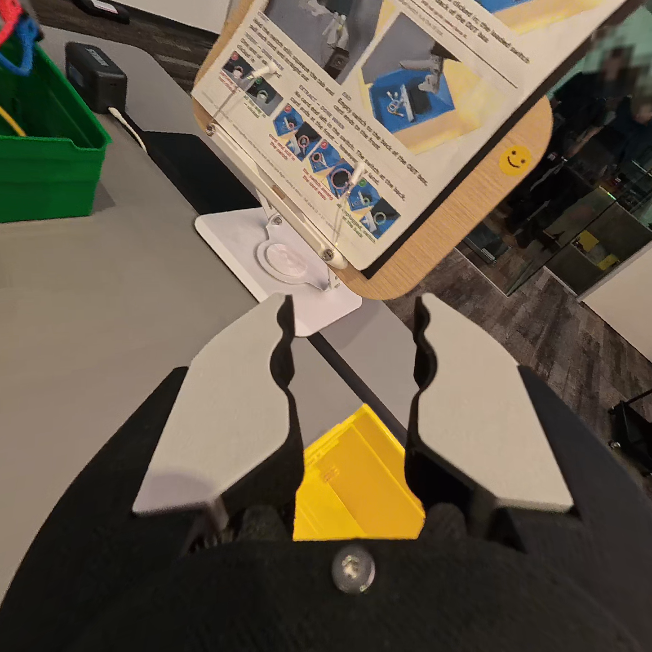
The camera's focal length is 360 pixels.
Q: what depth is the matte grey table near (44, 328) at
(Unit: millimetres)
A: 341 millimetres
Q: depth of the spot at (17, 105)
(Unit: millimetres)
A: 464 millimetres
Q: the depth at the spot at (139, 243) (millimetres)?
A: 444 millimetres
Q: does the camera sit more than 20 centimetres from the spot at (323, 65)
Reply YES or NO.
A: YES
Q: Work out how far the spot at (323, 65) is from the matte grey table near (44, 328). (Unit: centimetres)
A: 35.2 centimetres
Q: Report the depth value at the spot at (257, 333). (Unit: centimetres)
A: 10.7 centimetres
